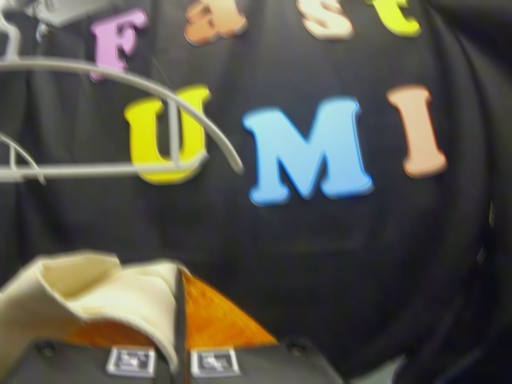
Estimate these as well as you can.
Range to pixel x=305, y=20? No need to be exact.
767 mm or so.

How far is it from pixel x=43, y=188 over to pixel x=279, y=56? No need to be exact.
Straight line: 979 mm.

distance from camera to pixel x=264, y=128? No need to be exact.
It's about 761 mm away.

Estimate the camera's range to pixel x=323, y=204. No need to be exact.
The camera is 731 mm from pixel x=323, y=204.

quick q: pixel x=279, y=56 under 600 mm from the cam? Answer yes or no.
no

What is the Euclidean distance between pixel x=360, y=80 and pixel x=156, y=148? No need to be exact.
688 mm or so.

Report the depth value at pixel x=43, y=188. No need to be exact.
I'd say 755 mm.

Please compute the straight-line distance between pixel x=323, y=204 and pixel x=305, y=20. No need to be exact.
That's roughly 688 mm.

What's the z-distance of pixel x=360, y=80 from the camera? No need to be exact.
Pixel x=360, y=80 sits about 748 mm away.

